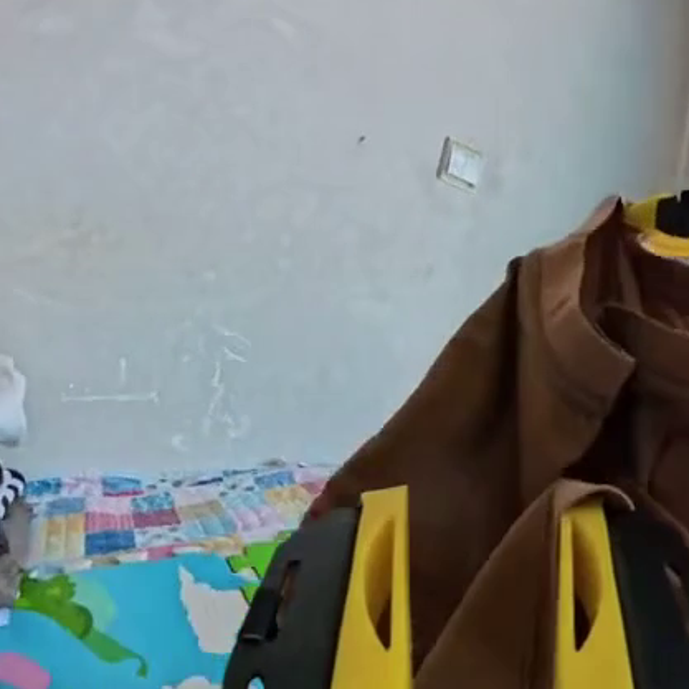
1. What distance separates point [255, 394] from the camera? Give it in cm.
I'd estimate 92.3 centimetres.
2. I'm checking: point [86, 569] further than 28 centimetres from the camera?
Yep.
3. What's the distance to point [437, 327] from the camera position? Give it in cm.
The camera is 108.3 centimetres from point [437, 327].
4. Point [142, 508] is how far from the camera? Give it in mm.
About 731 millimetres.
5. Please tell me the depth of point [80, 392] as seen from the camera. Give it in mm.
785 millimetres.
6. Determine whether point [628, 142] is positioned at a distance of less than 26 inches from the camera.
Nope.
